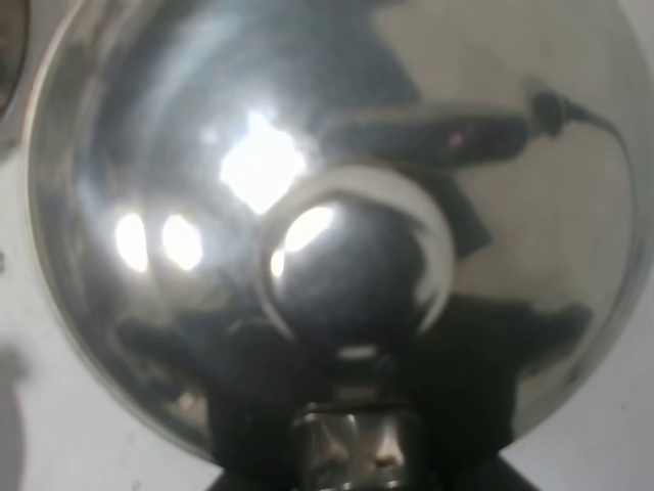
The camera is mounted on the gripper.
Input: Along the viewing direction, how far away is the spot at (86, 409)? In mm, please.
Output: 159
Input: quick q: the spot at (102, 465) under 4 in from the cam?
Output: Nope.
